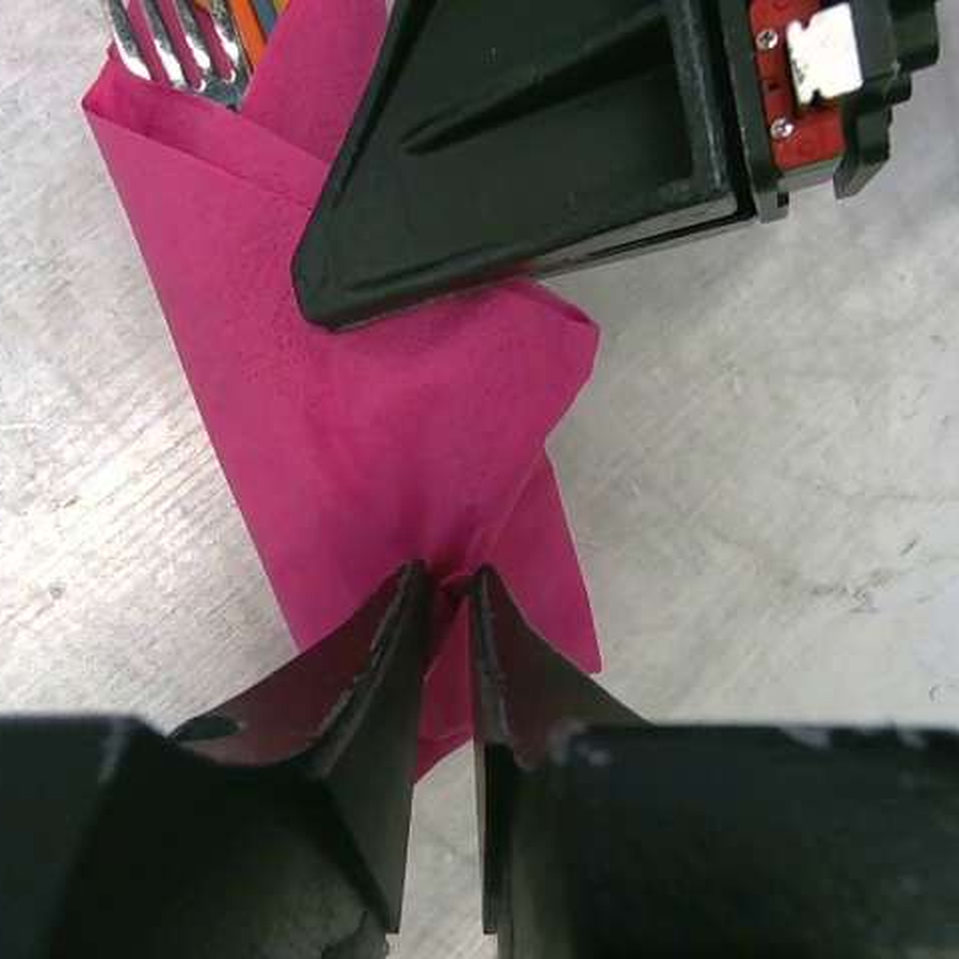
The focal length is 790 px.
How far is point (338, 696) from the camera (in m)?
0.084
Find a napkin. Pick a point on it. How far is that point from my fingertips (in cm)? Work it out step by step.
Where the fingertips would meet: at (451, 579), depth: about 14.9 cm
Napkin: at (382, 444), depth: about 16.1 cm
Forward = object depth - fingertip depth = 16.1 - 14.9 = 1.2 cm
Right of the fingertips: about -1.4 cm
Down from the fingertips: about -2.6 cm
Straight-line distance = sqrt(forward^2 + right^2 + down^2) = sqrt(1.2^2 + (-1.4)^2 + (-2.6)^2) = 3.2 cm
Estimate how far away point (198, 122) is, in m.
0.170
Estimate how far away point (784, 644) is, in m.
0.208
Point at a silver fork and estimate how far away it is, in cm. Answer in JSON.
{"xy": [222, 88], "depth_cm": 17.8}
